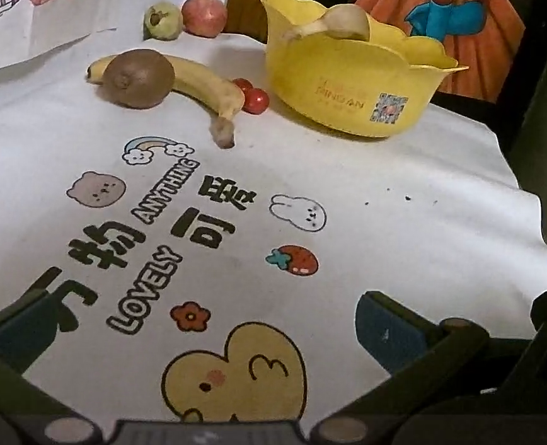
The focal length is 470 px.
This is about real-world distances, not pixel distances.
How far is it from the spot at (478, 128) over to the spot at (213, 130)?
Approximately 427 mm
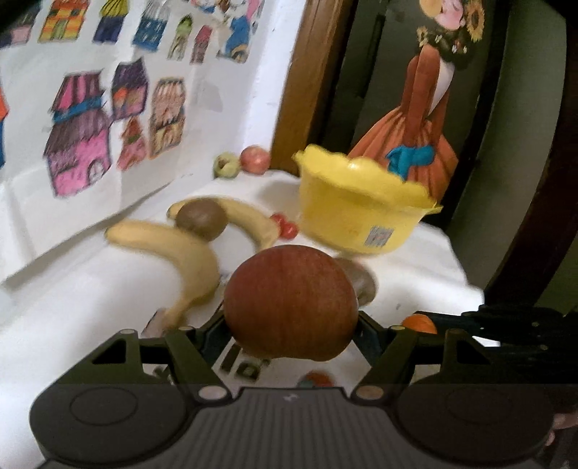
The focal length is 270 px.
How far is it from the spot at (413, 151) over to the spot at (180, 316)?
Approximately 990 mm
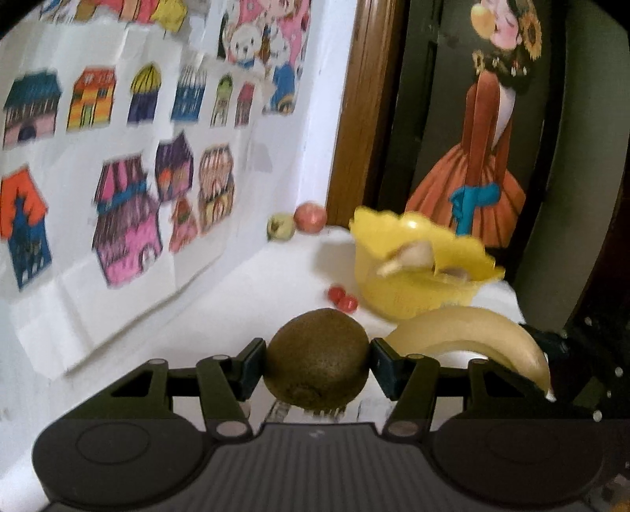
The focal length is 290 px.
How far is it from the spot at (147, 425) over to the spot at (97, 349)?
Approximately 226 mm
